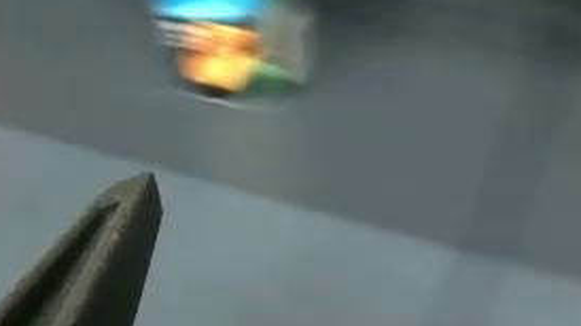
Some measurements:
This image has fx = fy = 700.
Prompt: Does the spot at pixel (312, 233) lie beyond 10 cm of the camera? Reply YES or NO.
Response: YES.

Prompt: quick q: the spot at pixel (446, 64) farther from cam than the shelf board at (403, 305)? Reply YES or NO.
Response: YES.

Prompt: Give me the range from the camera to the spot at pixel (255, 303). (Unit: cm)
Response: 26.6

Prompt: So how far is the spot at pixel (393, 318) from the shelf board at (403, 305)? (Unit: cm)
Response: 0.7

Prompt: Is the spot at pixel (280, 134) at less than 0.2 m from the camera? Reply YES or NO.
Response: NO.

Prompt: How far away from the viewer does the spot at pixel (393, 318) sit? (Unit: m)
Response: 0.253

